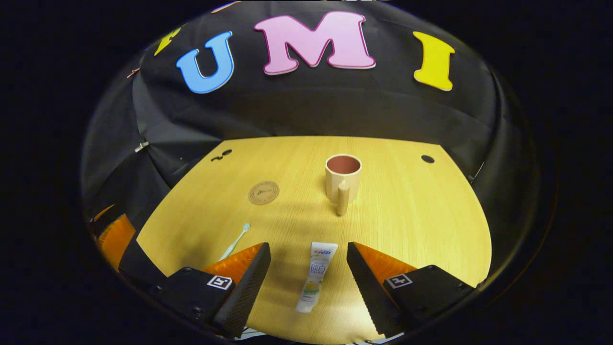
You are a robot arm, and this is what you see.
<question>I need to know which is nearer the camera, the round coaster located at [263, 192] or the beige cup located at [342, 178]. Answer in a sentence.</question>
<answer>Checking the round coaster located at [263, 192] against the beige cup located at [342, 178], the one with less depth is the beige cup.</answer>
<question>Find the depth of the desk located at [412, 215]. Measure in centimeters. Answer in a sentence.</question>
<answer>Measured from the camera, the desk located at [412, 215] is 28.0 centimetres away.</answer>
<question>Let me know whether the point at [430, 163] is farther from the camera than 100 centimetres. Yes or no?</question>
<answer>No</answer>
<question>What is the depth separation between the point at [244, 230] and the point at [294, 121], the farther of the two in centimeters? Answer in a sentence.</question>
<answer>The point at [294, 121] is more remote from the camera than the point at [244, 230] by 27.9 centimetres.</answer>
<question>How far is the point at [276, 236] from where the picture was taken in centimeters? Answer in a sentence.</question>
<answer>Seen from the camera, the point at [276, 236] lies at a depth of 29.9 centimetres.</answer>
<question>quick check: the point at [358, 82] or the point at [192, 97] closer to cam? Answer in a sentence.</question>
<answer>Looking at the point at [358, 82] and the point at [192, 97], the camera sits closer to the point at [358, 82].</answer>
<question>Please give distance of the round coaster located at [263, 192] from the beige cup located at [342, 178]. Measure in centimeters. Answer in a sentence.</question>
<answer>The beige cup located at [342, 178] lies at a distance from the round coaster located at [263, 192] of about 23.5 centimetres.</answer>
